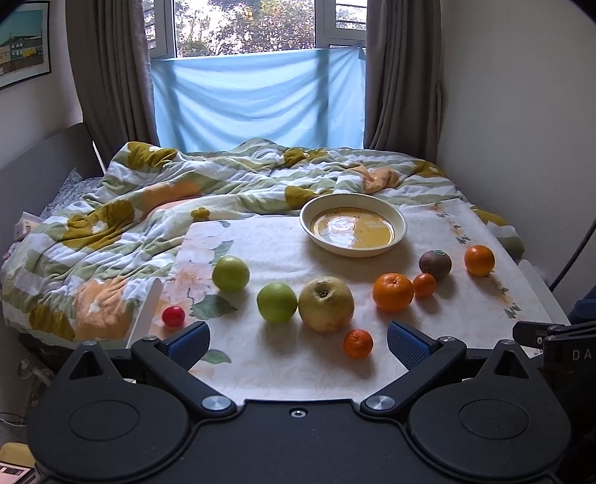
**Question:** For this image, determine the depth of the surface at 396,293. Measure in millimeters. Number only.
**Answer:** 348

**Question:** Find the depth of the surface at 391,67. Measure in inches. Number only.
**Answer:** 45.9

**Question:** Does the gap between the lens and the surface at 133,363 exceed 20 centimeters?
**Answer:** No

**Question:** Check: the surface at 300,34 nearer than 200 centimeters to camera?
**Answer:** Yes

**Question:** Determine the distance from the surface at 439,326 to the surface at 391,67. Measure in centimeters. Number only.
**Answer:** 143.0

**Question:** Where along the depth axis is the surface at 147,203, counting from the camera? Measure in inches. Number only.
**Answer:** 36.4

